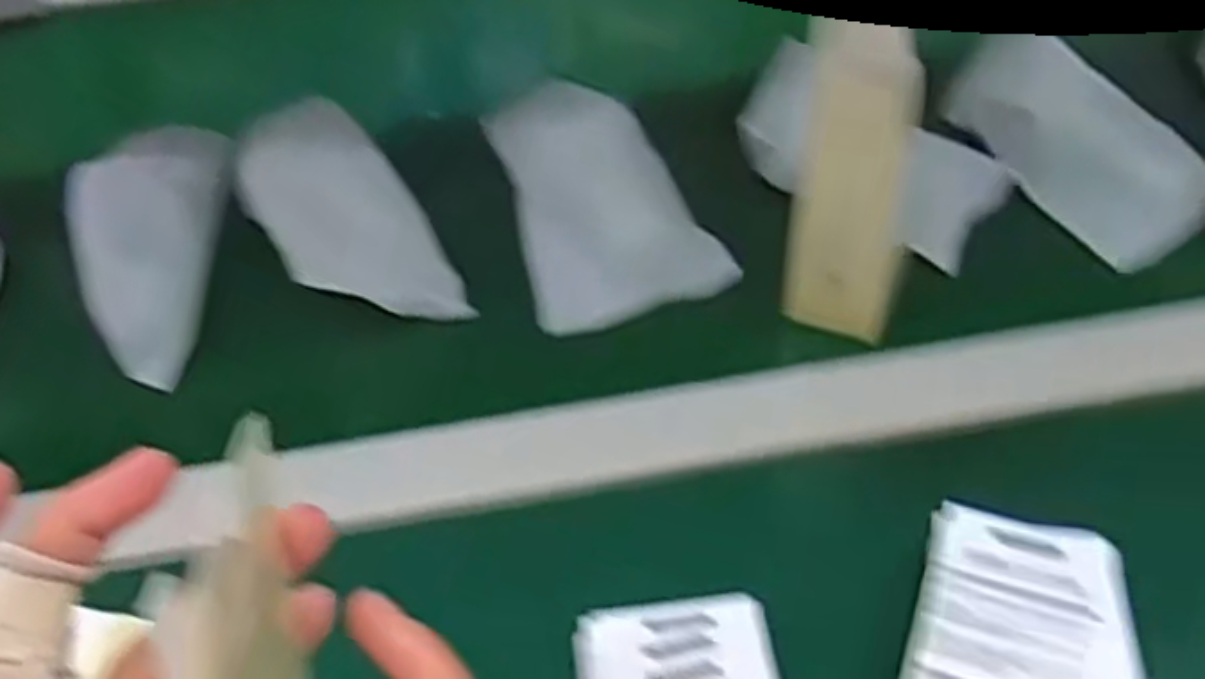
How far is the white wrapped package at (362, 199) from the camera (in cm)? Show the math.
Opposite edges: (294, 102), (449, 321)
Real size ≈ 12.7 cm
Size in pixels = √((449 − 294)² + (321 − 102)²) = 268 px
Focal length ≈ 1150 px
Depth = focal length × real size ÷ size in pixels = 1150 × 12.7 ÷ 268 = 54.5 cm
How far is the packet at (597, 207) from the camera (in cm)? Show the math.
Opposite edges: (549, 80), (623, 322)
Real size ≈ 12.5 cm
Size in pixels = √((623 − 549)² + (322 − 80)²) = 253 px
Depth = focal length × real size ÷ size in pixels = 1150 × 12.5 ÷ 253 = 56.8 cm
